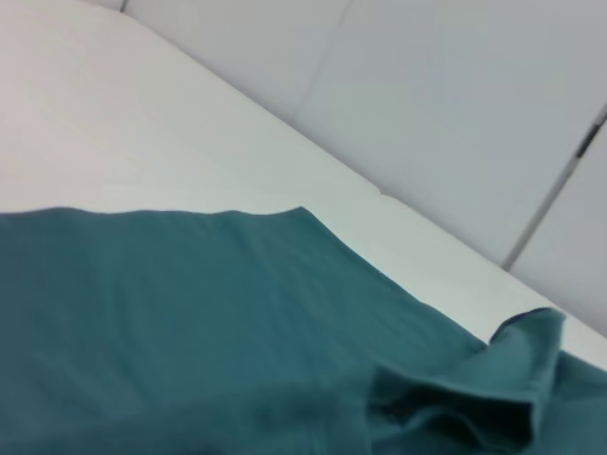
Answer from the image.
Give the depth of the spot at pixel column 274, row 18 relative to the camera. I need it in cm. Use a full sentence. In this image, the depth of the spot at pixel column 274, row 18 is roughly 109.9 centimetres.
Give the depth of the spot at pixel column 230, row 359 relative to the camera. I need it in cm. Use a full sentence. In this image, the depth of the spot at pixel column 230, row 359 is roughly 42.3 centimetres.
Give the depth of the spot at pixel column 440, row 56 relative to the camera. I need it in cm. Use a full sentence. In this image, the depth of the spot at pixel column 440, row 56 is roughly 96.5 centimetres.
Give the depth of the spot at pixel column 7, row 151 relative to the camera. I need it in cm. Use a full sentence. In this image, the depth of the spot at pixel column 7, row 151 is roughly 56.2 centimetres.
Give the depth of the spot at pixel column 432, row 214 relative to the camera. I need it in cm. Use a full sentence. In this image, the depth of the spot at pixel column 432, row 214 is roughly 97.9 centimetres.
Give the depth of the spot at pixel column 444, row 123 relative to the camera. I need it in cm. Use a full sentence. In this image, the depth of the spot at pixel column 444, row 123 is roughly 96.6 centimetres.
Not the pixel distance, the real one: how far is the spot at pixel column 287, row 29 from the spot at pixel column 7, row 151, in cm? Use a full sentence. The distance from the spot at pixel column 287, row 29 to the spot at pixel column 7, row 151 is 60.9 centimetres.
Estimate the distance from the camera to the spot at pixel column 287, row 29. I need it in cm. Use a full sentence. The range from the camera to the spot at pixel column 287, row 29 is 109.0 centimetres.
